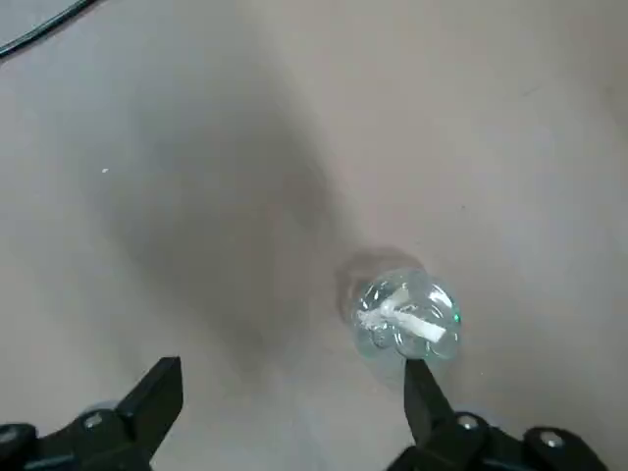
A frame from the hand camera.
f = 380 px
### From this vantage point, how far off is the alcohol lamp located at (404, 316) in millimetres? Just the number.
297

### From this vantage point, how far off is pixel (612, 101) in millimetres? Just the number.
352

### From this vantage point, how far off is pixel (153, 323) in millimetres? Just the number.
270

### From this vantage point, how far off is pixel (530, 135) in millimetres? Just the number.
334

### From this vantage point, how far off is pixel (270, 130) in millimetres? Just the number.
291

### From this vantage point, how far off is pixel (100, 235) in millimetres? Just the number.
265

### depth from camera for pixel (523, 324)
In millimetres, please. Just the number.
326

